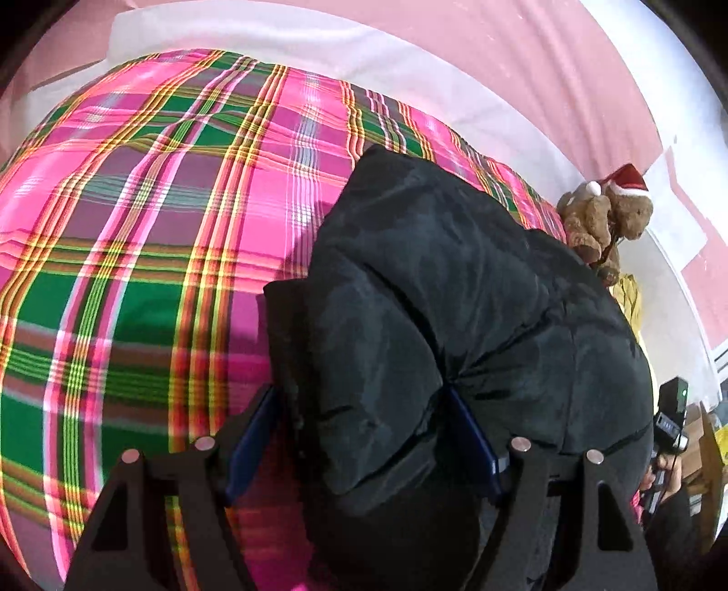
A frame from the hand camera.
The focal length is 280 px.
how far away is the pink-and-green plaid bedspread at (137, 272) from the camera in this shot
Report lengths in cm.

around 12.1 cm

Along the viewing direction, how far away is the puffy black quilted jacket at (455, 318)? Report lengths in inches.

around 4.6 in

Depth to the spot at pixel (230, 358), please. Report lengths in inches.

around 5.0 in

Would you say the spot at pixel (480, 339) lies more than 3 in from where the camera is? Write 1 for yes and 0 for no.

1

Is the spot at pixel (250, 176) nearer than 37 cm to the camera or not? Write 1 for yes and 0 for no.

1

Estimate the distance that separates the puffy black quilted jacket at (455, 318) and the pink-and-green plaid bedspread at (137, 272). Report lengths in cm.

around 16.9 cm

